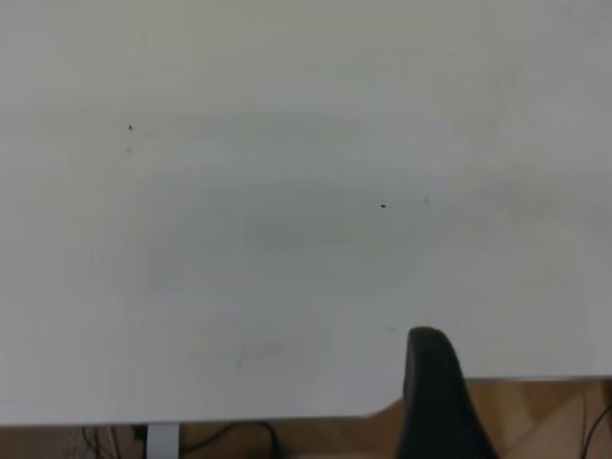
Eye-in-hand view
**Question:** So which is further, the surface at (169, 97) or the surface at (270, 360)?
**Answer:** surface at (169, 97)

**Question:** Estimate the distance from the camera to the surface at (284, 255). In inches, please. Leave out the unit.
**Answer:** 17.6

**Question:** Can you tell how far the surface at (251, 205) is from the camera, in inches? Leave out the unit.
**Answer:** 18.1

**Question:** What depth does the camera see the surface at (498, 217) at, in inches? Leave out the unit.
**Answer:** 18.5

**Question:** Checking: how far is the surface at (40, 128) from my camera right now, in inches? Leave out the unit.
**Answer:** 18.5

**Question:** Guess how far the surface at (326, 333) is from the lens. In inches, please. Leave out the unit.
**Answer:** 16.8

